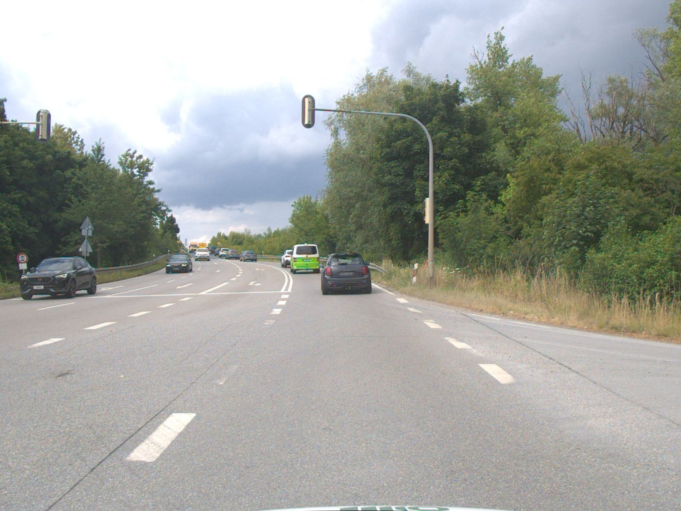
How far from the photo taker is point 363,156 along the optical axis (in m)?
40.5

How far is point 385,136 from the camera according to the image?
37215mm

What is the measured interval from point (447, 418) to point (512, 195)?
26.2m

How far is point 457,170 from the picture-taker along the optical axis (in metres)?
35.6

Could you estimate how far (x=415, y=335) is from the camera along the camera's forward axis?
12.7 metres

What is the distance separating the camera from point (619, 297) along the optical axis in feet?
51.2

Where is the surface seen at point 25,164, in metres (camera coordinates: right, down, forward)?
(-23.36, -6.43, 51.59)

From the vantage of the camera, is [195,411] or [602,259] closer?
[195,411]

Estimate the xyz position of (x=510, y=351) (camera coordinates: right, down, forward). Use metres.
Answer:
(2.64, 1.41, 10.61)

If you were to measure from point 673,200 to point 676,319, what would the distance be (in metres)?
10.8

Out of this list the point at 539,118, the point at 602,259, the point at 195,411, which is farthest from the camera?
the point at 539,118

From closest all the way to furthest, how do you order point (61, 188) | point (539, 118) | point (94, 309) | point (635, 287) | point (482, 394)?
1. point (482, 394)
2. point (635, 287)
3. point (94, 309)
4. point (539, 118)
5. point (61, 188)

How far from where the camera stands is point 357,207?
46235mm

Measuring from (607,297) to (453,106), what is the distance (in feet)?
74.3

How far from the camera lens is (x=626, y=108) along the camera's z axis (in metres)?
43.5

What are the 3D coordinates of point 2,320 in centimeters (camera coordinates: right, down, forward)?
(-828, 151, 1706)

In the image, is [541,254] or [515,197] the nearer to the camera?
[541,254]

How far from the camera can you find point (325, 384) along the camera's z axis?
26.3ft

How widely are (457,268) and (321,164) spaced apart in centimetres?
3144

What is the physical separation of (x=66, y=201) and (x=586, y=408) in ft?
177

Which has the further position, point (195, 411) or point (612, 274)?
point (612, 274)

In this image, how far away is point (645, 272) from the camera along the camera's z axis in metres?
15.3

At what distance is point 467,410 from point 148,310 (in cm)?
1401
